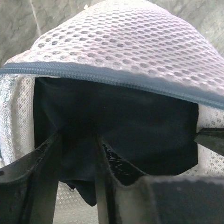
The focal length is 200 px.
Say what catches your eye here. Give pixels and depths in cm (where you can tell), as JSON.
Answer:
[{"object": "bra", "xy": [113, 117], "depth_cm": 14.6}, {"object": "grey zipper band", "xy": [122, 77]}]

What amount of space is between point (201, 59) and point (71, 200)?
21.9cm

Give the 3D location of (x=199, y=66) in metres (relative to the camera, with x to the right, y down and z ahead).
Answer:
(0.036, -0.019, 0.088)

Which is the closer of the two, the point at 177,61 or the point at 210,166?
the point at 177,61

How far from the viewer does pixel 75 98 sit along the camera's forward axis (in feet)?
0.44

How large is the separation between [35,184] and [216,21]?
0.868ft

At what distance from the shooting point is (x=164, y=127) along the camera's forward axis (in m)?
0.15

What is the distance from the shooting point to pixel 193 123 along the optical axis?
14.5 centimetres

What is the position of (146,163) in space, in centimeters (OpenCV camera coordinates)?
(2.6, 4.0, 16.1)

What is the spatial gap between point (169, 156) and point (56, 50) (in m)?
0.12

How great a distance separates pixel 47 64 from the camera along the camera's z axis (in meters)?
0.07

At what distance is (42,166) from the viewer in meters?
0.08

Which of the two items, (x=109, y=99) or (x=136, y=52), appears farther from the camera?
(x=109, y=99)

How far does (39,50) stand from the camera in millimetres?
82

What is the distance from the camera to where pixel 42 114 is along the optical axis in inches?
5.05

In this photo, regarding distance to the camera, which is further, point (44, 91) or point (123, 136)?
point (123, 136)

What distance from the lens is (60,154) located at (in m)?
0.13

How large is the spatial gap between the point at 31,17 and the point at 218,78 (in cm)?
16.4
